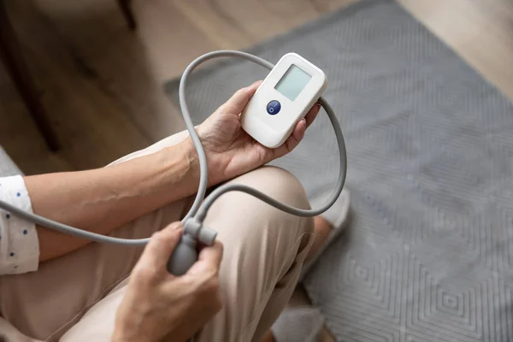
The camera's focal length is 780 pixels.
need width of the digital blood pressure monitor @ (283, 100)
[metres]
Approximately 0.063 metres.
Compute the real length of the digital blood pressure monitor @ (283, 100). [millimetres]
Looks like 110 millimetres.
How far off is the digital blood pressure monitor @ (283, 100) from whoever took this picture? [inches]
Approximately 36.2 inches.
